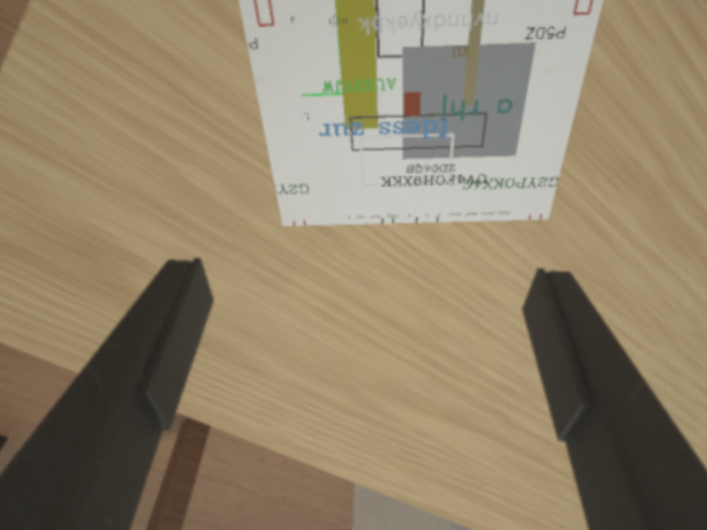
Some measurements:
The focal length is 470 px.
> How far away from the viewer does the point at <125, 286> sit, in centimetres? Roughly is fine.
43cm
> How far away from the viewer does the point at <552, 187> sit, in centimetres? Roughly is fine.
34cm
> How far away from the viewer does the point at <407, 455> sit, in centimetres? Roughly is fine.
64cm
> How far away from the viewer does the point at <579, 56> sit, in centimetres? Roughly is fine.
27cm
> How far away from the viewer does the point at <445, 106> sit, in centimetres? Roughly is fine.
30cm
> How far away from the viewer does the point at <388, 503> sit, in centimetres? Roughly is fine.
169cm
